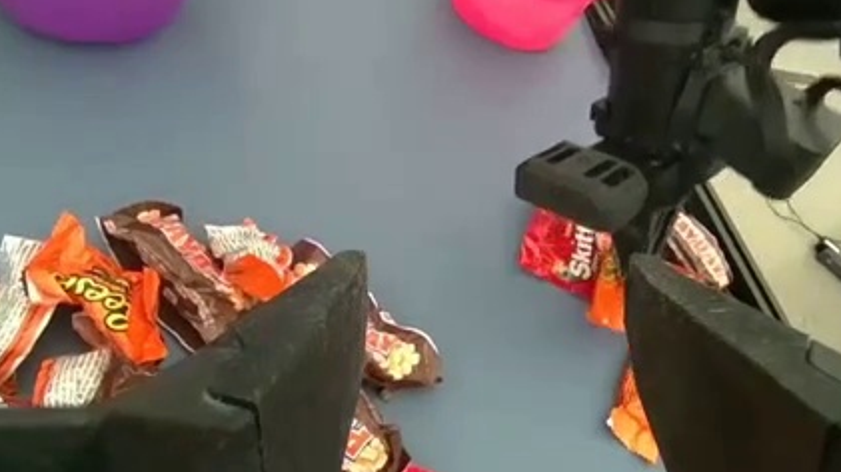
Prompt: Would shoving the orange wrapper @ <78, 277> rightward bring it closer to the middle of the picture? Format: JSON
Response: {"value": "yes"}

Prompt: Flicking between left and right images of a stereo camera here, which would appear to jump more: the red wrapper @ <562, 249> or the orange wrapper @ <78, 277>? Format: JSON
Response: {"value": "the orange wrapper"}

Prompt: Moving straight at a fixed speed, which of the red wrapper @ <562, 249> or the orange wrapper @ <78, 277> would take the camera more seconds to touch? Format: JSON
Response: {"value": "the red wrapper"}

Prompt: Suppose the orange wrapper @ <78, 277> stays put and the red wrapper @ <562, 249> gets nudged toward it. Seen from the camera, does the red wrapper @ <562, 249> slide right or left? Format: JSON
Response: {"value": "left"}

